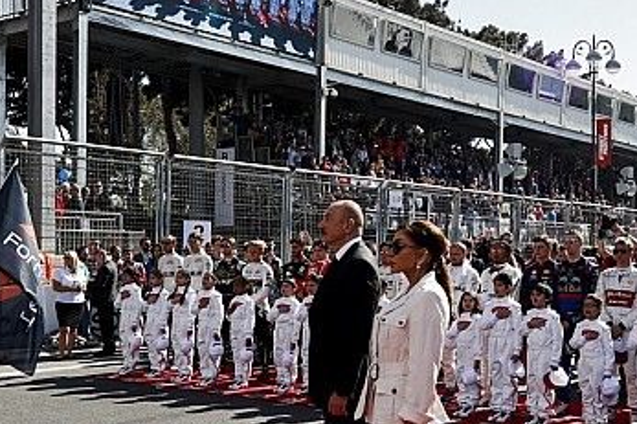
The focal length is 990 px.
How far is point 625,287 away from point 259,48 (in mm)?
17858

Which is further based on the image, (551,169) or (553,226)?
(551,169)

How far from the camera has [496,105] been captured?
3591 centimetres

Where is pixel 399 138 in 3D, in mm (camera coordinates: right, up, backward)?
(2997, 2691, -36692)

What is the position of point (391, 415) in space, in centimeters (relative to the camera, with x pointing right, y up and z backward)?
(34, -95, -458)

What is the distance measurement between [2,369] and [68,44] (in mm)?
12960

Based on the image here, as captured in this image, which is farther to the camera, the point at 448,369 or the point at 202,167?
the point at 202,167

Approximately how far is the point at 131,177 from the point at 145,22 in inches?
341

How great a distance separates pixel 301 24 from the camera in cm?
2834

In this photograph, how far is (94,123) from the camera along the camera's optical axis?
40.8m

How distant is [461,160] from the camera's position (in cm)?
3958

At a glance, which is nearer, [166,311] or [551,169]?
[166,311]

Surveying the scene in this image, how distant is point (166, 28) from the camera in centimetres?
2434

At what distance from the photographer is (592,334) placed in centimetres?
1005

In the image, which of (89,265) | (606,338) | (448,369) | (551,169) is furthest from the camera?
(551,169)

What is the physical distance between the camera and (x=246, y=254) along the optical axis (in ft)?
43.4

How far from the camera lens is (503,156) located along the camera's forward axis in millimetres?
37712

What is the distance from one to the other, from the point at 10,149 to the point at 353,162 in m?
17.8

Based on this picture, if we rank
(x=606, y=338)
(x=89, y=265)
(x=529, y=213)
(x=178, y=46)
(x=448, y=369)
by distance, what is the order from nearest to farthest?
(x=606, y=338), (x=448, y=369), (x=89, y=265), (x=529, y=213), (x=178, y=46)

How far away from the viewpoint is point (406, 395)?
4424 millimetres

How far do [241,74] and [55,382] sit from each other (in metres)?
17.1

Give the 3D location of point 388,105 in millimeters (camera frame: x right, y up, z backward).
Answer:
(2402, 3615, -34055)

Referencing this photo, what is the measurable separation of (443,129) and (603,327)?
30.1m
